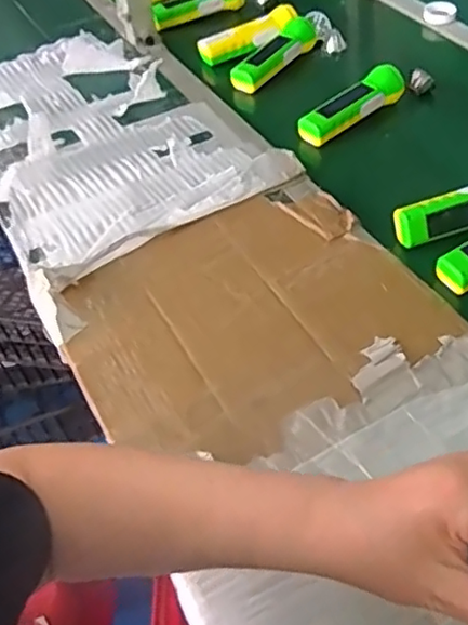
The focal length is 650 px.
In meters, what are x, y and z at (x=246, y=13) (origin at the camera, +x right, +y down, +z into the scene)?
(0.026, -0.487, 1.081)

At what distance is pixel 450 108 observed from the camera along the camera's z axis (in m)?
0.91

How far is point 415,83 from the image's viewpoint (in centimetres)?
85.7

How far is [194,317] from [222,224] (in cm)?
13.3

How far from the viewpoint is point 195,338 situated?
63.5 centimetres

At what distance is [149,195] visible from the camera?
0.79 metres

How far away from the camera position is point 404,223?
0.67 meters

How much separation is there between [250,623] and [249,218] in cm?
43.2

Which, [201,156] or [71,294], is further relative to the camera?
[201,156]

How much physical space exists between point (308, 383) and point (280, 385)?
2.5cm

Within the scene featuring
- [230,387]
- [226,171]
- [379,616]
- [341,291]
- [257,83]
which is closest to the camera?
[379,616]

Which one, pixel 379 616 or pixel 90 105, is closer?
pixel 379 616

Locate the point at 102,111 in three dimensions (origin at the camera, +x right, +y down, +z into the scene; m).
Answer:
(-0.170, -0.267, 0.913)

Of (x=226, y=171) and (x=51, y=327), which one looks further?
(x=226, y=171)

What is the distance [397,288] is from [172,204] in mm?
274

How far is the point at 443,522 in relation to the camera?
0.28 meters

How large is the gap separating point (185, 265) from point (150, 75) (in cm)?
34.4

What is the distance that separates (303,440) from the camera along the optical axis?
0.54m

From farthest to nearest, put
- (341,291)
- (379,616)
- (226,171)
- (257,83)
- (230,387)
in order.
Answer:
(257,83)
(226,171)
(341,291)
(230,387)
(379,616)

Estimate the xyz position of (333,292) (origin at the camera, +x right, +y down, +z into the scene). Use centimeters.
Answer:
(10.2, -2.0, 65.2)

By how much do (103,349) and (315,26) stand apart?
625 mm

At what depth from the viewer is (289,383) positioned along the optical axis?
1.913 ft

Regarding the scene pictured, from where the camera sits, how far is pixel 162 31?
1094 millimetres
